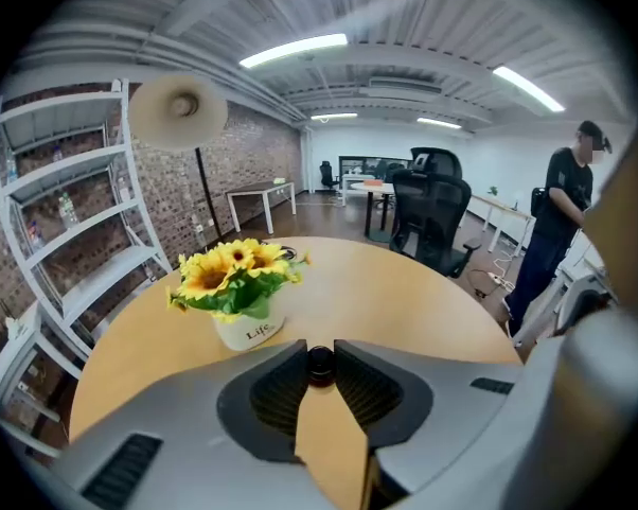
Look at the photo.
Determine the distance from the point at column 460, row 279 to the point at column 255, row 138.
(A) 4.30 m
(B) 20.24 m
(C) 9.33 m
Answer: A
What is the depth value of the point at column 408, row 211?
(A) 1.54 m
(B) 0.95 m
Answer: B
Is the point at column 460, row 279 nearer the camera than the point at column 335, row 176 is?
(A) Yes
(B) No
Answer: A
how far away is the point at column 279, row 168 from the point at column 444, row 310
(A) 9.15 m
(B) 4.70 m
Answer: B
